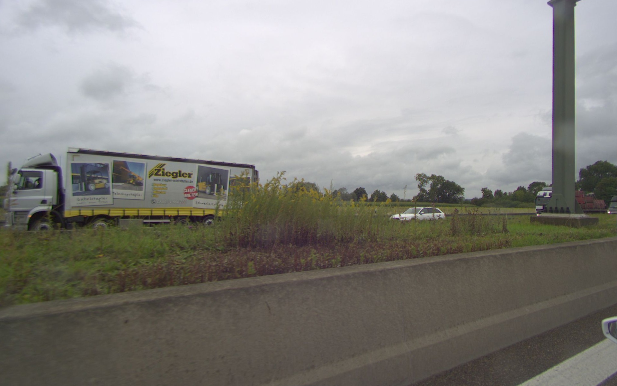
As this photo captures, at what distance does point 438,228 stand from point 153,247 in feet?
15.0

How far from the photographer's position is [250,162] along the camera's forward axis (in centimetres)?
1879

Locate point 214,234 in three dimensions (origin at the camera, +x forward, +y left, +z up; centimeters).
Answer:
(456, 139, -54)

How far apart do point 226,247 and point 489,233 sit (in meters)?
4.49

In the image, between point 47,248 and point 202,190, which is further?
point 202,190

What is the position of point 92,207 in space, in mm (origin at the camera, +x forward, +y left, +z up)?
(14686, 10136, -532)

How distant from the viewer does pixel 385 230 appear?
16.1ft

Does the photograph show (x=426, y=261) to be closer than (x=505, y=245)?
Yes

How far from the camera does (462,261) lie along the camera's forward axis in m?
3.19

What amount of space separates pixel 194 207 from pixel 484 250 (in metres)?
15.9

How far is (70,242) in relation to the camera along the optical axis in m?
3.41

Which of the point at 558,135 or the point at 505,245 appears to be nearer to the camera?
the point at 505,245

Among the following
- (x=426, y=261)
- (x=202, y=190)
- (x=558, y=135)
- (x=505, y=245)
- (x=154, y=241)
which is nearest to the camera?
(x=426, y=261)

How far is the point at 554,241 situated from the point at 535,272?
2.69ft

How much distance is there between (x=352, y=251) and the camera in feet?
10.5

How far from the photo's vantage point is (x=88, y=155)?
1469cm

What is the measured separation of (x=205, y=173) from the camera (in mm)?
17475

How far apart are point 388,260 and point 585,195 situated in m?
48.6

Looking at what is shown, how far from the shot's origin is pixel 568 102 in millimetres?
8953

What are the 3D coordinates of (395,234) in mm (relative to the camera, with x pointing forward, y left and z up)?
(5481, -1468, -643)

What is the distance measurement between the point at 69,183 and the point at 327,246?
1539 cm

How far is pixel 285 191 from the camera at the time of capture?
14.0 ft

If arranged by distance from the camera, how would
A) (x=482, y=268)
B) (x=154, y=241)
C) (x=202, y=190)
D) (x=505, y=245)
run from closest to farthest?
(x=482, y=268)
(x=154, y=241)
(x=505, y=245)
(x=202, y=190)
